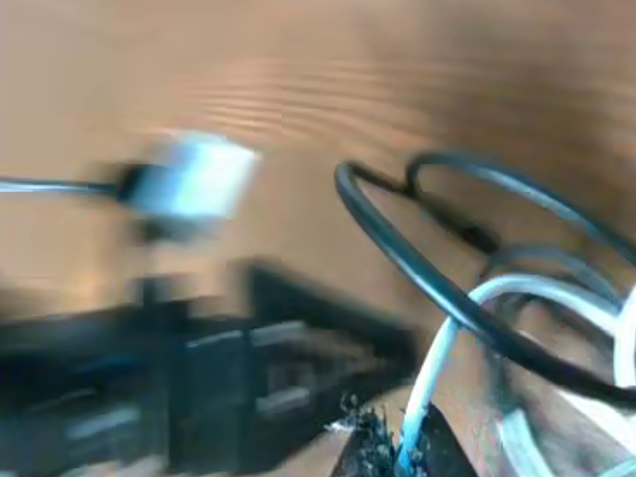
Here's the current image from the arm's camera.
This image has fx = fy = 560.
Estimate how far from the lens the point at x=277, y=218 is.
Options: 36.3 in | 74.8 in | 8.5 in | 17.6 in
17.6 in
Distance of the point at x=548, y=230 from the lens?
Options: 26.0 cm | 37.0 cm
26.0 cm
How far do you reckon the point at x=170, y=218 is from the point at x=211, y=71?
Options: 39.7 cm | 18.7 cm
39.7 cm
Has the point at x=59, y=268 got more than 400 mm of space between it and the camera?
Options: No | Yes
Yes
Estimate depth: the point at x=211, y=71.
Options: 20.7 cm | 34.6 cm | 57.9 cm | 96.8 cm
57.9 cm
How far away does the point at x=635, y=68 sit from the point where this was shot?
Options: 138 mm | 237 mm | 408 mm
237 mm
